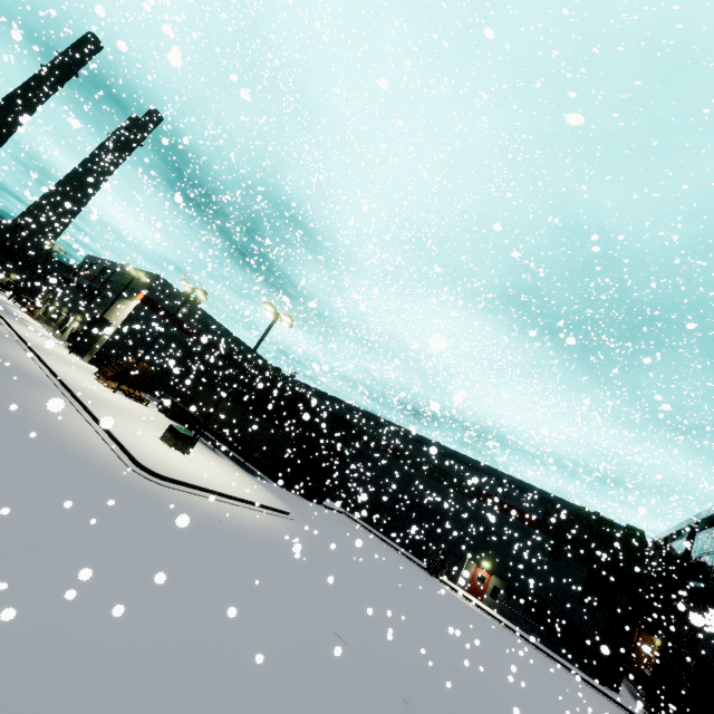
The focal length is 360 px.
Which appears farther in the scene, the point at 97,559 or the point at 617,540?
the point at 617,540

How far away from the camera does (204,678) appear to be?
6074 mm

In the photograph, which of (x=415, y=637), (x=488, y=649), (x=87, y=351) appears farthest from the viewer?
(x=87, y=351)

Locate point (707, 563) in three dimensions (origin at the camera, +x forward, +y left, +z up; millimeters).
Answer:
(29250, -28747, -16956)

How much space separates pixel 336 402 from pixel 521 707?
3550 cm

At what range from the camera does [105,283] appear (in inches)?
1681

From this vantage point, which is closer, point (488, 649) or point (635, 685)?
point (488, 649)

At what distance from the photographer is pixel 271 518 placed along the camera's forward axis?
61.9ft

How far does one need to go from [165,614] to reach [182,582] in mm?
1425

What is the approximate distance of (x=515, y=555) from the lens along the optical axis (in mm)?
30875

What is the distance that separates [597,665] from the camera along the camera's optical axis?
25.5 meters

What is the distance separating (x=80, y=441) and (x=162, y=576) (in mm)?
10791

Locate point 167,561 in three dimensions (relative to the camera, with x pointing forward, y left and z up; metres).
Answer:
(8.97, 4.75, -5.14)

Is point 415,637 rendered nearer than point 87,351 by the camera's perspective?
Yes

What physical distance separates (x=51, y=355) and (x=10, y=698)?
29.9m

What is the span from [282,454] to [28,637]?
25667 millimetres

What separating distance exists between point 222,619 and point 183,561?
2.20 meters

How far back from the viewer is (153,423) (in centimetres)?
2397

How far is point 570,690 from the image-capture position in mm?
19953

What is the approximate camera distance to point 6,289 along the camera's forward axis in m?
66.6

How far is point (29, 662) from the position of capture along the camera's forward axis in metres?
4.69

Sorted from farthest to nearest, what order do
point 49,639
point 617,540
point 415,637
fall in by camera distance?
point 617,540 > point 415,637 > point 49,639

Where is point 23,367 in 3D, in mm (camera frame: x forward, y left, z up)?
(19703, 18379, -585)
